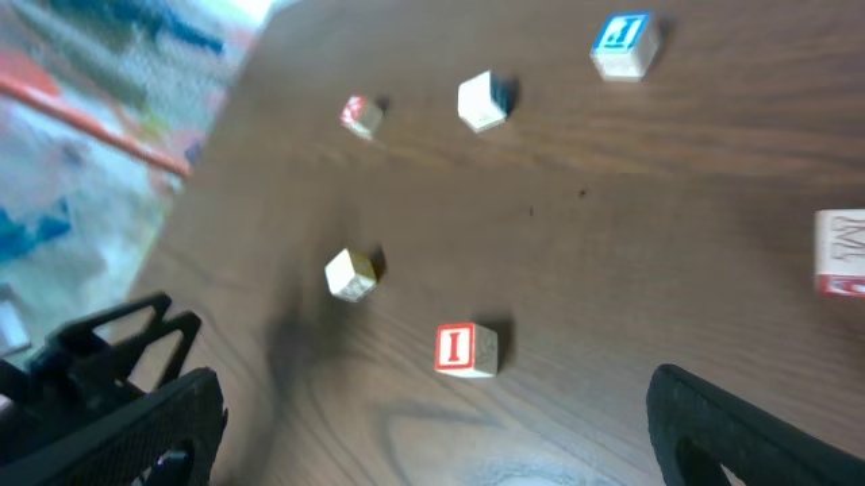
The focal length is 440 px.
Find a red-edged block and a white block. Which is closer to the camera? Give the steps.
Red-edged block: at (361, 115), depth ≈ 46.8 cm
White block: at (466, 342), depth ≈ 28.0 cm
Compare the depths: 28.0 < 46.8
Closer to the camera: white block
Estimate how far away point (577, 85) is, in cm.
33.5
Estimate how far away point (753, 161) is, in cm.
24.0
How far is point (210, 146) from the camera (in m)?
0.829
